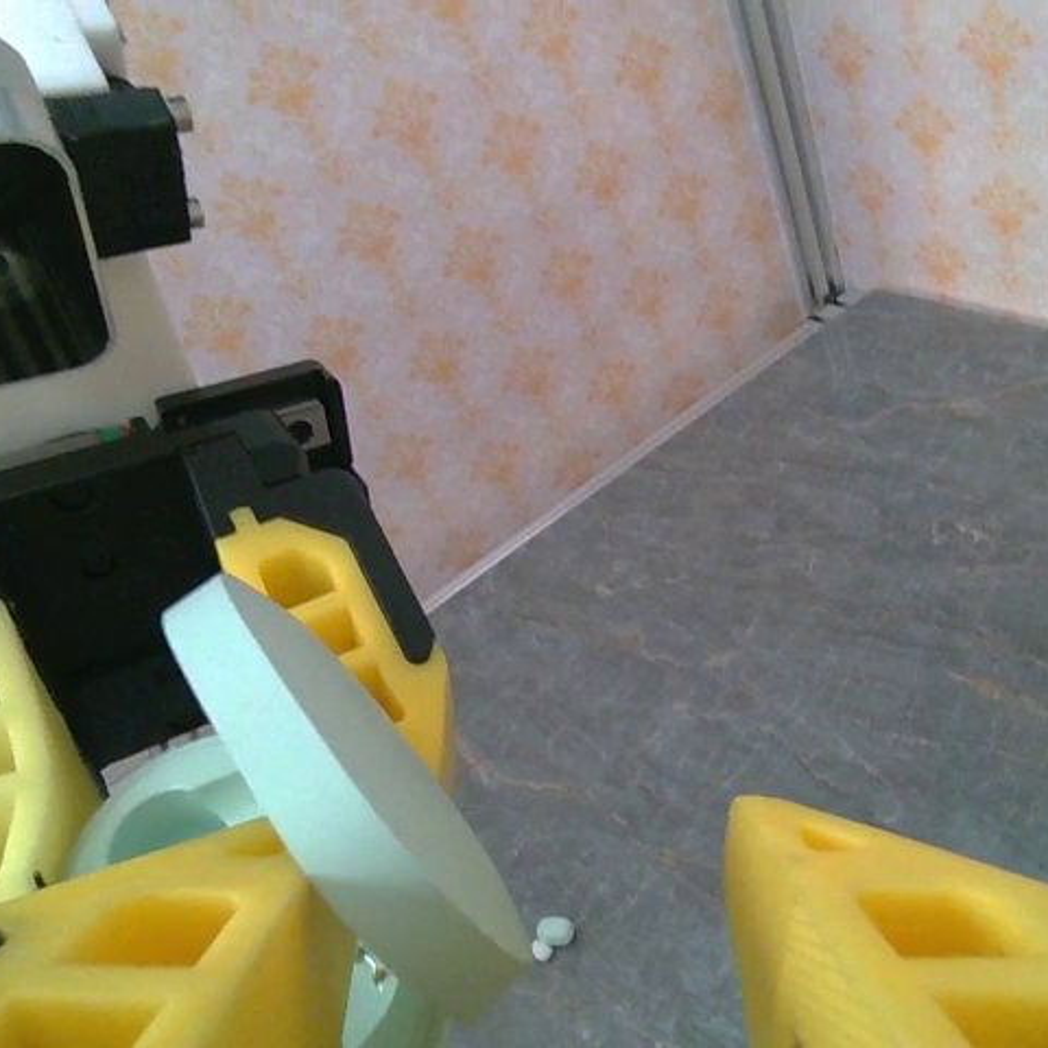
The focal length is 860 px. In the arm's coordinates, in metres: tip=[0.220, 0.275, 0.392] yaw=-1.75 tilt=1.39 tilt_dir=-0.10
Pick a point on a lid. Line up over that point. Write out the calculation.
Lid: at (380, 839)
Where the gripper would land: below the image
Offset right in the image ≈ -0.006 m
Offset up in the image ≈ -0.011 m (measured in the arm's xy plane; from this camera angle, the point appears above the landing spot)
Image right, in the arm's axes = (cos(yaw), sin(yaw)) = (cos(-1.75), sin(-1.75)) = (-0.178, -0.984)
Image up, in the arm's axes = (-sin(yaw), cos(yaw)) = (0.984, -0.178)
Move = offset right · image right + offset up · image up = -0.006 · (-0.178, -0.984) + (-0.011) · (0.984, -0.178) = (-0.010, 0.008) m
Target = tip + move = (0.220, 0.275) + (-0.010, 0.008) = (0.210, 0.283) m
Length of the move = √((-0.010)² + 0.008²) = 0.013 m
Lined up before the move (within 0.02 m)? 0.013 < 0.02, so yes
